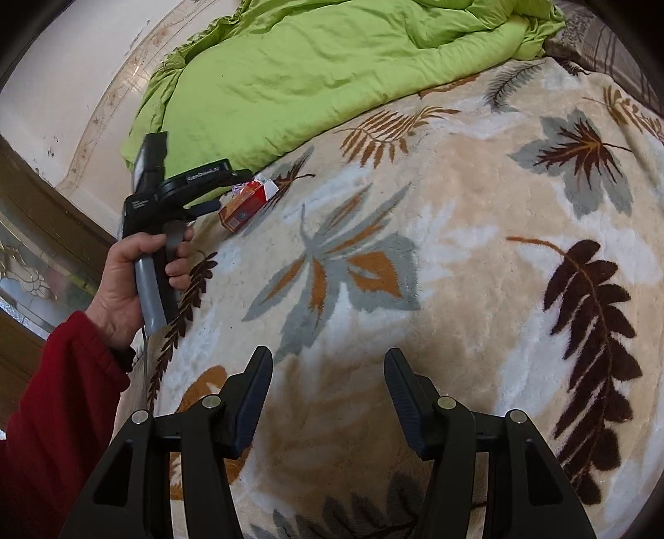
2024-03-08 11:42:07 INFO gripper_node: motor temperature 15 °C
Taking the point at x=349, y=294 as the closer one, how much farther is the point at x=338, y=81? Measure in mm. A rough figure will do. 152mm
Taking depth into account, what's the distance between the pack at x=249, y=201 and the point at x=310, y=287? Measure in mm. A rough figure will do. 188mm
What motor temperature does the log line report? 15 °C
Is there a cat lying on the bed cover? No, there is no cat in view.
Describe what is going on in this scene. A hand in a red sleeve holds a black and grey gripping tool, with its jaws at a small red and white packet. The packet is over a beige cover printed with brown, grey and dark red leaves, and a bright green quilt lies behind it. Two black gripper fingers show at the bottom of the view.
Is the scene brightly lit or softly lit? Softly lit
is the pack at x=249, y=201 closer than 600mm to the camera yes
